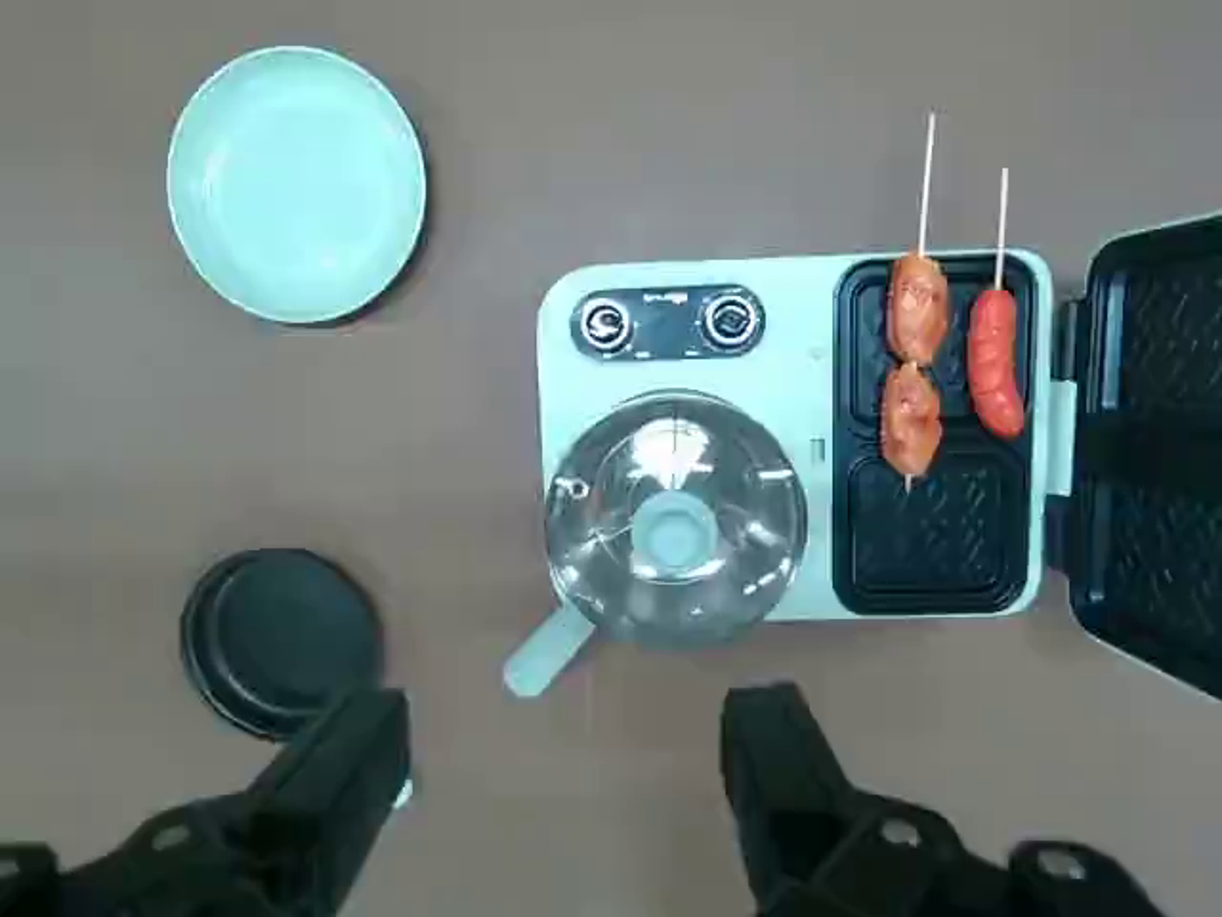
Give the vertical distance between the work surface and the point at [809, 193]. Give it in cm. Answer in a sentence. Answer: Measured up from the work surface, the point at [809, 193] is at 0.0 centimeters.
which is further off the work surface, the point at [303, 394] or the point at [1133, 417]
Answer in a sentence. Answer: Of the point at [303, 394] and the point at [1133, 417], the point at [1133, 417] is higher.
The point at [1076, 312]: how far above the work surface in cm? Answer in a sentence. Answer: Relative to the work surface, the height of the point at [1076, 312] is 6.9 centimeters.
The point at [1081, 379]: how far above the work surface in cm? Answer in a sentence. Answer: Relative to the work surface, the height of the point at [1081, 379] is 7.4 centimeters.
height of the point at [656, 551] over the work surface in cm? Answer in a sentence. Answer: The point at [656, 551] is 16.7 centimeters above the work surface.
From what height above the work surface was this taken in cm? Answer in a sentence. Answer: The camera is 58.2 centimeters above the work surface.
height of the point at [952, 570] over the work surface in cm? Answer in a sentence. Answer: The point at [952, 570] is 5.3 centimeters above the work surface.
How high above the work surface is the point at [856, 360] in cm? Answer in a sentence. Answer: Measured up from the work surface, the point at [856, 360] is at 5.4 centimeters.
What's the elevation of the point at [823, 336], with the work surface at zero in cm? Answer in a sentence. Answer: Measured up from the work surface, the point at [823, 336] is at 5.5 centimeters.
